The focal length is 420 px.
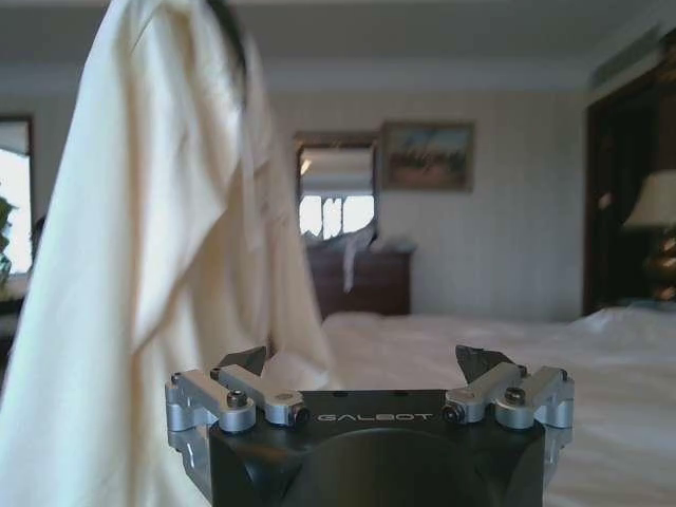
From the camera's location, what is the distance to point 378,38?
3212 mm

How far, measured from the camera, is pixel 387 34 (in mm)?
3140

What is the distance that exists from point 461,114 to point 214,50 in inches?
139.49

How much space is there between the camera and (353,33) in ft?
10.229

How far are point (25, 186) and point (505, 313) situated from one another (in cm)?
451.0

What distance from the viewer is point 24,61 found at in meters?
3.546

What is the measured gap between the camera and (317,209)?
3.673 m

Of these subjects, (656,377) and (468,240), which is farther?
(468,240)

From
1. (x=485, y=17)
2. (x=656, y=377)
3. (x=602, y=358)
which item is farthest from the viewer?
(x=485, y=17)

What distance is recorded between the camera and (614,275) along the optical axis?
3491 mm

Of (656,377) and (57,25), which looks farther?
(57,25)

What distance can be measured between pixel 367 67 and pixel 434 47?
611mm

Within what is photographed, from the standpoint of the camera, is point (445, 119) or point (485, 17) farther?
point (445, 119)

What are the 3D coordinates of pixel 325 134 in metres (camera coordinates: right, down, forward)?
(-0.126, -1.083, 3.643)

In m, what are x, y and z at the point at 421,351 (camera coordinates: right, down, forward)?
(0.242, 0.276, 1.233)

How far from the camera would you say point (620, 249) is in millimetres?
3462

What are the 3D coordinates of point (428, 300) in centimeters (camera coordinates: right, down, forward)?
(78.8, 37.8, 372.6)

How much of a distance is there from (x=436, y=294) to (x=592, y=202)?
153.6 cm

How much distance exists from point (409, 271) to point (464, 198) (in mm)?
964

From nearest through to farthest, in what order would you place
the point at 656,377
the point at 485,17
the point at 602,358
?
1. the point at 656,377
2. the point at 602,358
3. the point at 485,17

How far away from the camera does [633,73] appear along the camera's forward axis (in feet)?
9.901

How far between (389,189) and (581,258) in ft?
5.955

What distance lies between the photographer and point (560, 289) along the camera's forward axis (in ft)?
12.108
